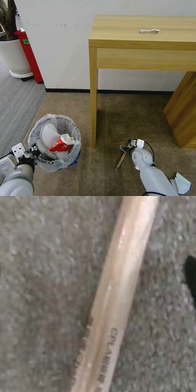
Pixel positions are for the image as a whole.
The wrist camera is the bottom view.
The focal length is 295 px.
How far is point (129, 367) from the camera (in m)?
0.131
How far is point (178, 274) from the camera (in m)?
0.130
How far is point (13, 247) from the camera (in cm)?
14.5
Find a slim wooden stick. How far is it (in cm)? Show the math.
Location: (131, 240)
Edges: (105, 259), (140, 269)
Apparent span = sqrt((140 - 105)^2 + (269 - 259)^2) = 36 px
Real span ≈ 1.5 cm
Depth = focal length * real span / apparent span = 295 * 1.5 / 36 = 12.3 cm
